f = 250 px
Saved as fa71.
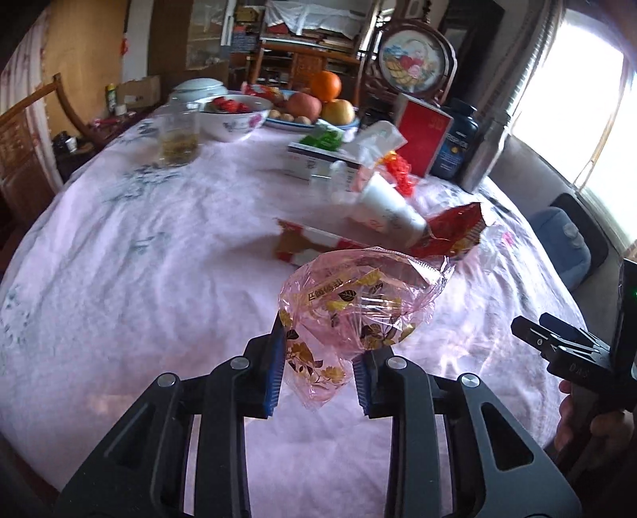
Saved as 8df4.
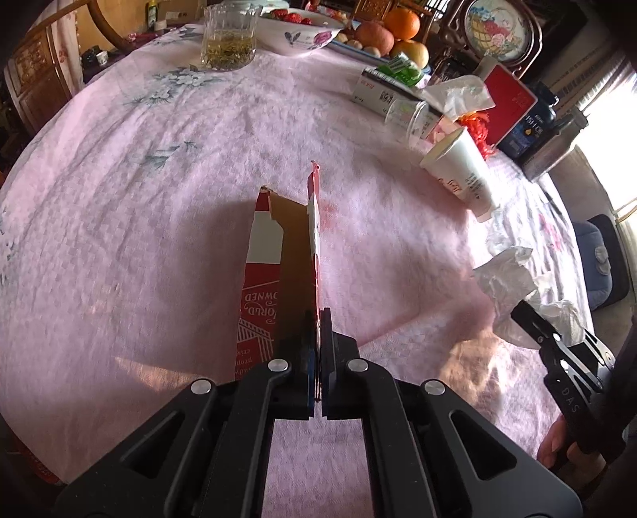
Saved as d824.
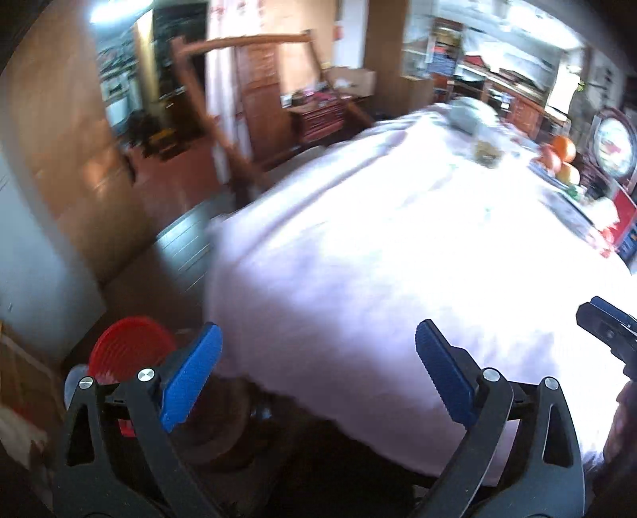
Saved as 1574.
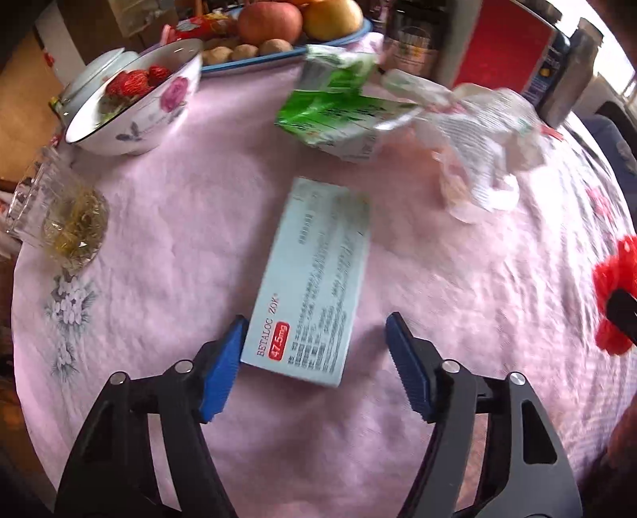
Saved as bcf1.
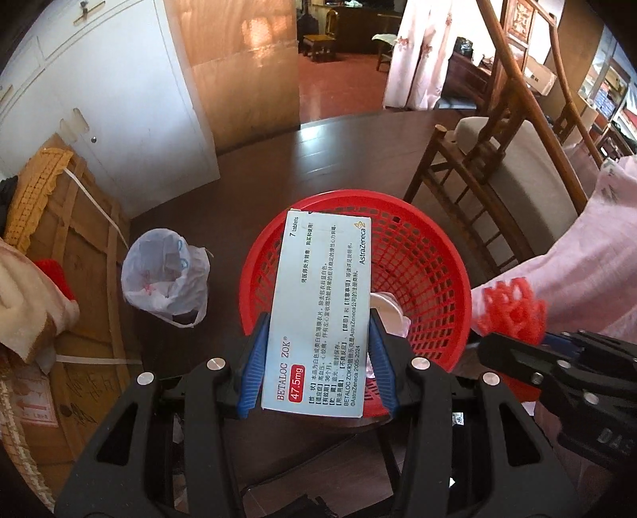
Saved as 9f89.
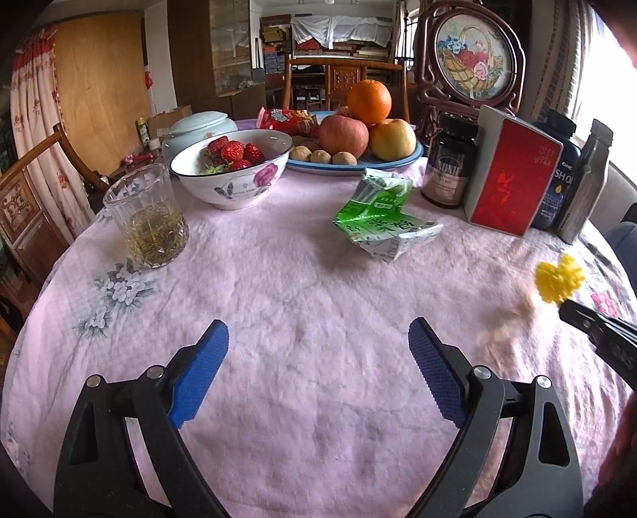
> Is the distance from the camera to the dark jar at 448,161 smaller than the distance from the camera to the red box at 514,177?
Nope
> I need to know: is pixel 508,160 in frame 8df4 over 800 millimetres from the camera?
Nope
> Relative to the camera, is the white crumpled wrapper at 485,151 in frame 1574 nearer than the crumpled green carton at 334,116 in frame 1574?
Yep
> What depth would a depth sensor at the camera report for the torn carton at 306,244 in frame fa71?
The camera depth at the torn carton at 306,244 in frame fa71 is 226 millimetres.
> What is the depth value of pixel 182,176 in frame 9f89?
From where the picture was taken, pixel 182,176 in frame 9f89 is about 215 millimetres away.
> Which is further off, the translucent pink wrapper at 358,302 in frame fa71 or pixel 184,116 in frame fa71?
Out of the translucent pink wrapper at 358,302 in frame fa71 and pixel 184,116 in frame fa71, the one further from the camera is pixel 184,116 in frame fa71.
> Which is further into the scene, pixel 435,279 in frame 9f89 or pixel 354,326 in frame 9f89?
Of the two, pixel 435,279 in frame 9f89 and pixel 354,326 in frame 9f89, the farther is pixel 435,279 in frame 9f89.
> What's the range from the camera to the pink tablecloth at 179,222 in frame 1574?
By my estimate, the pink tablecloth at 179,222 in frame 1574 is 139 millimetres from the camera.
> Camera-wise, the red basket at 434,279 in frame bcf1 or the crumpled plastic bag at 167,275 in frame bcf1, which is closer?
For the red basket at 434,279 in frame bcf1 versus the crumpled plastic bag at 167,275 in frame bcf1, closer to the camera is the red basket.
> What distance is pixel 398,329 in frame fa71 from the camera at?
In camera coordinates, pixel 398,329 in frame fa71 has a depth of 92 millimetres.
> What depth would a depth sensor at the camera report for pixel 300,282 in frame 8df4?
The depth of pixel 300,282 in frame 8df4 is 119 millimetres.
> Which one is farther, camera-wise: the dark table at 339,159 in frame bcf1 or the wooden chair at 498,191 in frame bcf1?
Depth comparison of the dark table at 339,159 in frame bcf1 and the wooden chair at 498,191 in frame bcf1: the farther is the dark table.
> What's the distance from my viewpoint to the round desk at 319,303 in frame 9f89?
From where the picture was taken, the round desk at 319,303 in frame 9f89 is about 185 millimetres away.
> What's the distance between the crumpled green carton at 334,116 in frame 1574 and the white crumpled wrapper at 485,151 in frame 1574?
The distance separating the crumpled green carton at 334,116 in frame 1574 and the white crumpled wrapper at 485,151 in frame 1574 is roughly 101 millimetres.
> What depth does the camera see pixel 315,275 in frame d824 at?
The distance from the camera to pixel 315,275 in frame d824 is 173 millimetres.
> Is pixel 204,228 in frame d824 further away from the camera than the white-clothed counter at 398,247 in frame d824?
Yep
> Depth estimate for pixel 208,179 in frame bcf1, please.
The distance between the lens and pixel 208,179 in frame bcf1 is 954 millimetres.
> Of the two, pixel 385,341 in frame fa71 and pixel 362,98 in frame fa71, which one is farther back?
Of pixel 385,341 in frame fa71 and pixel 362,98 in frame fa71, the one farther from the camera is pixel 362,98 in frame fa71.
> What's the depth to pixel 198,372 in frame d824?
From the lens, pixel 198,372 in frame d824 is about 81 millimetres away.
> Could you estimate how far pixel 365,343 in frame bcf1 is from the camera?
By my estimate, pixel 365,343 in frame bcf1 is 101 millimetres from the camera.
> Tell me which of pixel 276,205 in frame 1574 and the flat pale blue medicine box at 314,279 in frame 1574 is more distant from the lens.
Given pixel 276,205 in frame 1574 and the flat pale blue medicine box at 314,279 in frame 1574, the farther one from the lens is pixel 276,205 in frame 1574.
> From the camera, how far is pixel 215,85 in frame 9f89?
The distance between the lens and pixel 215,85 in frame 9f89 is 1611 millimetres.
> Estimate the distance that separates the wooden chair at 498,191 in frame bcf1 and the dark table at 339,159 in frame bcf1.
From the wooden chair at 498,191 in frame bcf1 to the dark table at 339,159 in frame bcf1 it is 814 millimetres.
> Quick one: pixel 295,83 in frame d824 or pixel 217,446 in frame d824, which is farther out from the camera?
Between pixel 217,446 in frame d824 and pixel 295,83 in frame d824, the one lying at greater depth is pixel 295,83 in frame d824.
